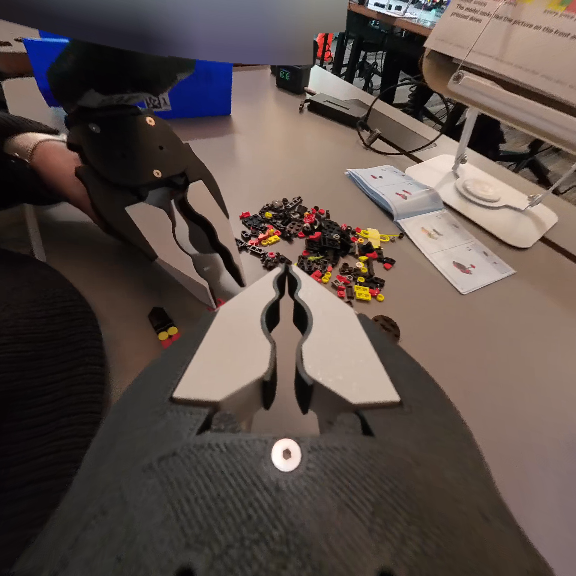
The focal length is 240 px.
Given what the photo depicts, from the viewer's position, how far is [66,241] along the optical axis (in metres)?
0.263

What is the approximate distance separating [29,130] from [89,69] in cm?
15.0

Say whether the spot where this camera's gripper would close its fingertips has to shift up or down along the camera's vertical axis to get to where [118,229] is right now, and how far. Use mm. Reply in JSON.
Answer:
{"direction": "up", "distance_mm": 27}

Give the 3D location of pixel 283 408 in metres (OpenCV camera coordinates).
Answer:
(-0.003, 0.098, 0.197)

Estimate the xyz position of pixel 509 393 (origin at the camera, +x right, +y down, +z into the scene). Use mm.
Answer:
(208, 99, 227)

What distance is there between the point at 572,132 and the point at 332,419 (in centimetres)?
39.4

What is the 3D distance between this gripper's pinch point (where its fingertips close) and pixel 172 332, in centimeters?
12.8

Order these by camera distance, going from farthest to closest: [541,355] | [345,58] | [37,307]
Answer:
[345,58] > [541,355] > [37,307]

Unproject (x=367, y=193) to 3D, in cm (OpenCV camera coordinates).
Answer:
(12.6, -15.0, 38.4)

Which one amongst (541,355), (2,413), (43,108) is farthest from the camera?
(43,108)

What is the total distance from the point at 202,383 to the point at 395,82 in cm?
263.3

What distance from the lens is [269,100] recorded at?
1.810 feet

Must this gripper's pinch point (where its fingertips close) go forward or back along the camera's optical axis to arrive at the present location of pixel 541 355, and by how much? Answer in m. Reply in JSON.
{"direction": "forward", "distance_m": 0.102}

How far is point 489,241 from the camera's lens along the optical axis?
355mm

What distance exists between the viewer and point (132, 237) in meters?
0.174

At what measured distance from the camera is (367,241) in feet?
1.064

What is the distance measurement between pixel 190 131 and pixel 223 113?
91mm

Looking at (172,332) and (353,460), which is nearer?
(353,460)

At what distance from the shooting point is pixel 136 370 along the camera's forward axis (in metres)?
0.200

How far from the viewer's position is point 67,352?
0.174 metres

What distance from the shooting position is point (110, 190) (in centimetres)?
16.9

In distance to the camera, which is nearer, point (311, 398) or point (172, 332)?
point (311, 398)

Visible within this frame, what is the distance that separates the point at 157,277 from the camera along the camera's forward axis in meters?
0.253

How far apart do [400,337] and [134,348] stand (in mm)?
251

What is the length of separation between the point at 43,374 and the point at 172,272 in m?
0.103

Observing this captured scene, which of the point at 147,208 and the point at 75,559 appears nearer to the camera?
the point at 75,559

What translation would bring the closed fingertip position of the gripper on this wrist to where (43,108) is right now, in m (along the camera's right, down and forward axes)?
(-0.416, -0.291, 0.258)
